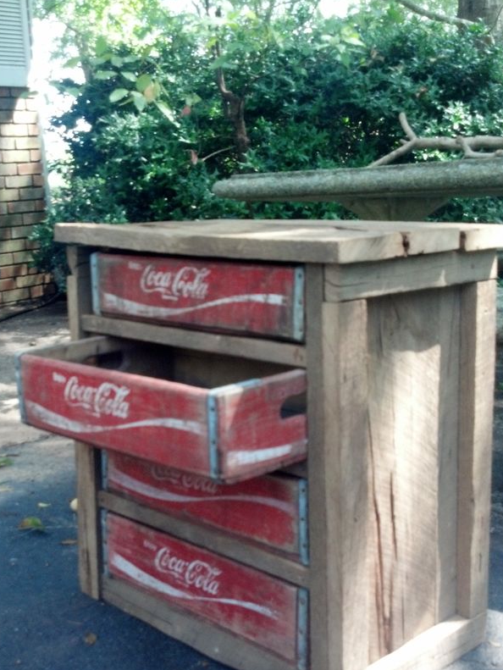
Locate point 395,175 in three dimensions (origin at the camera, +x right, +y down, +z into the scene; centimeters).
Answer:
(54, -60, 359)

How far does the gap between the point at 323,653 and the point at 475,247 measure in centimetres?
100

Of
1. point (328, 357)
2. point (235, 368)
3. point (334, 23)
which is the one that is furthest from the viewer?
point (334, 23)

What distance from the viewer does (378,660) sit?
7.38ft

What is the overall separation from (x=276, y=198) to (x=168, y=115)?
1632mm

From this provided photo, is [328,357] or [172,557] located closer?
[328,357]

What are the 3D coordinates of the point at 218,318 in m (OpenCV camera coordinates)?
(-0.08, -0.04, 2.20)

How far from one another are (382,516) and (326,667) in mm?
369

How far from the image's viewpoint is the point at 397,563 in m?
2.27

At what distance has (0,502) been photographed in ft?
11.9

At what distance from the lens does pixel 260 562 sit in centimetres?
226

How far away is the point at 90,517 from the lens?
276 centimetres

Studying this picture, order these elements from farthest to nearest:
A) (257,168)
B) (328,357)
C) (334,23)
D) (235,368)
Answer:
(257,168) > (334,23) > (235,368) > (328,357)

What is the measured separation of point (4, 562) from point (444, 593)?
1.48 meters

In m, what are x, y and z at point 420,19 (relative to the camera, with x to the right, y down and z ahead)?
(1.41, -2.63, 7.93)

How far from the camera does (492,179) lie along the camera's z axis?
3358 millimetres

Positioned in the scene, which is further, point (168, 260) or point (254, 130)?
point (254, 130)

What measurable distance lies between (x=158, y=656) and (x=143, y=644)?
0.08 m

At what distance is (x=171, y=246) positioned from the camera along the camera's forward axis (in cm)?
224

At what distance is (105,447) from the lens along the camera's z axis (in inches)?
86.4

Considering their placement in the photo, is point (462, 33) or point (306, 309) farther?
point (462, 33)

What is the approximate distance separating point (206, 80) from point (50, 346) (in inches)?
218

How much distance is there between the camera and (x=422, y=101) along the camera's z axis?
726cm
